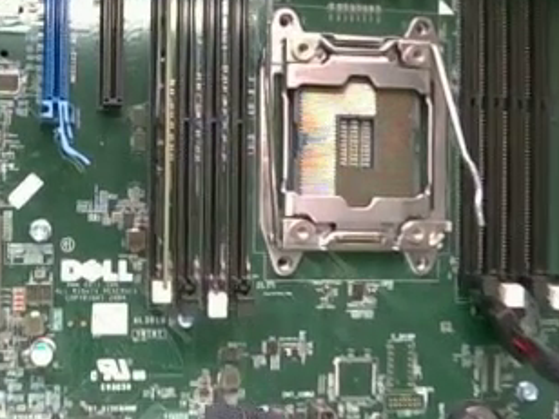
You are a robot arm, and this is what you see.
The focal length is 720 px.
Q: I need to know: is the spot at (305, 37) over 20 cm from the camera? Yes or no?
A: Yes.
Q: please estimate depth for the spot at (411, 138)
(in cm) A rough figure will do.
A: 29 cm.
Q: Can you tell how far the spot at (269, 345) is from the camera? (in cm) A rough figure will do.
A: 28 cm.
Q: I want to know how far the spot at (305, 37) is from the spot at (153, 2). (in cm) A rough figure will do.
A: 6 cm.
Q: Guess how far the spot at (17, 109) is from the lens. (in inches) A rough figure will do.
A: 10 in.
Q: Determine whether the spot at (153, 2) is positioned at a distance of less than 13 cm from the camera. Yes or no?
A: No.
